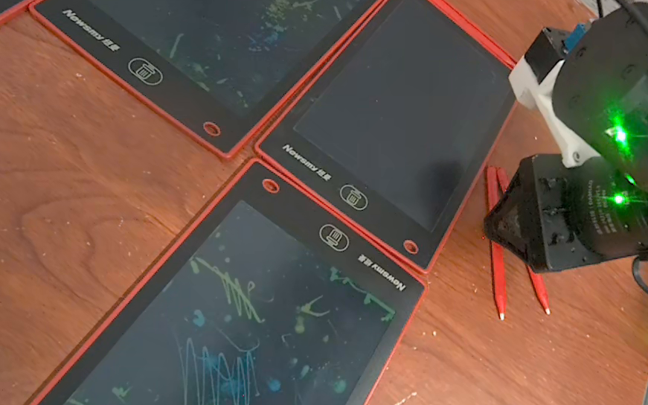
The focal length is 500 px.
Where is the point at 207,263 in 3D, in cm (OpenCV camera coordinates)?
(-6.2, 3.3, 32.5)

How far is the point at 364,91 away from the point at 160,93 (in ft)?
0.435

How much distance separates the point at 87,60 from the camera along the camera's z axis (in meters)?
0.354

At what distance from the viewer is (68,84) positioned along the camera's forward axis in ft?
1.138

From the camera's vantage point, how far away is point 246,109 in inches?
14.20

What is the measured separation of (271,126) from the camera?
0.361m

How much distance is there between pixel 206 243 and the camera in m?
0.329

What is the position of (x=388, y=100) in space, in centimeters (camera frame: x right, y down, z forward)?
(5.1, -7.3, 38.4)

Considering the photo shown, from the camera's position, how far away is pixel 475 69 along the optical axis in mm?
413

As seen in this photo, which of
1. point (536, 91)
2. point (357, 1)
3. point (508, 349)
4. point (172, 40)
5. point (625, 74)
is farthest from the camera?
point (357, 1)

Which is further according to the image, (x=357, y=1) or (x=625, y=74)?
(x=357, y=1)

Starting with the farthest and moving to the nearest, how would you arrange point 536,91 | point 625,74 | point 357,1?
point 357,1
point 536,91
point 625,74

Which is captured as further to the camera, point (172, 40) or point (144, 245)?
point (172, 40)

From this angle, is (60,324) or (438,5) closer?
(60,324)

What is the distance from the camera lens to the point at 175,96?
0.355m

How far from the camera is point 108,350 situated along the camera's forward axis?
304 millimetres

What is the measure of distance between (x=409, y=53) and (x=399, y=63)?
15mm

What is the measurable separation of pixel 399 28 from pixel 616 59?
0.834 ft

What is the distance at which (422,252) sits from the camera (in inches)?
13.77

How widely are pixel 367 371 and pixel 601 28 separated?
230mm

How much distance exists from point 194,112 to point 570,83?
0.241 metres

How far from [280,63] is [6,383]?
0.733 ft

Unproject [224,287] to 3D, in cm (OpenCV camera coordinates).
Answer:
(-5.2, 4.6, 32.2)
